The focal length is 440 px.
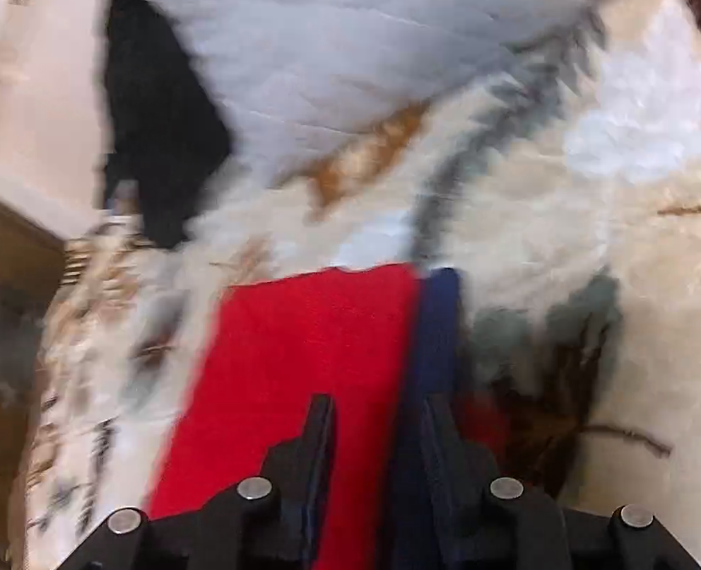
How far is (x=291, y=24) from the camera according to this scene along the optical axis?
0.941 feet

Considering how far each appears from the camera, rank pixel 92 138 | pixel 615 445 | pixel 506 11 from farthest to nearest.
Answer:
pixel 92 138 → pixel 506 11 → pixel 615 445

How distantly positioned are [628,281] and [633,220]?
0.030 m

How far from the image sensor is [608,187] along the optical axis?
0.183 m

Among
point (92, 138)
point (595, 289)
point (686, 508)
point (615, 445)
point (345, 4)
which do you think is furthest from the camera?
point (92, 138)

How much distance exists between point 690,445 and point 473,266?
0.143m

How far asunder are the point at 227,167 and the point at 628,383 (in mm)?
506

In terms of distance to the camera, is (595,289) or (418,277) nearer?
(595,289)

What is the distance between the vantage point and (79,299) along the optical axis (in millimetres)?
774

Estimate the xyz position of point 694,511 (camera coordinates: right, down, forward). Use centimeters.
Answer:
(12.2, 8.1, 10.2)

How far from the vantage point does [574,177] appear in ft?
0.654

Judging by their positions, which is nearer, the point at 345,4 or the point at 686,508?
the point at 686,508

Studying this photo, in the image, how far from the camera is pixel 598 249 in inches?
6.93

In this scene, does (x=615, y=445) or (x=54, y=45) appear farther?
(x=54, y=45)

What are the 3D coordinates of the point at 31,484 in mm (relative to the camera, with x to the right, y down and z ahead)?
(-632, 384, 614)

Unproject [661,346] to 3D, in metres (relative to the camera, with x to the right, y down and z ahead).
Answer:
(0.124, 0.025, 0.140)

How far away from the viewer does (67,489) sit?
1.568 ft

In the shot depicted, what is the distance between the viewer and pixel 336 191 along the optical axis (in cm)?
34.5

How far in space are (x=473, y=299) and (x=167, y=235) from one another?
0.458 meters

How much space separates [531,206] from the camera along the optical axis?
8.34 inches

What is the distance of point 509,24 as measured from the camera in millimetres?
238

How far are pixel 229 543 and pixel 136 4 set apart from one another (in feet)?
2.536

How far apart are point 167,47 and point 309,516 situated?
1.852 feet
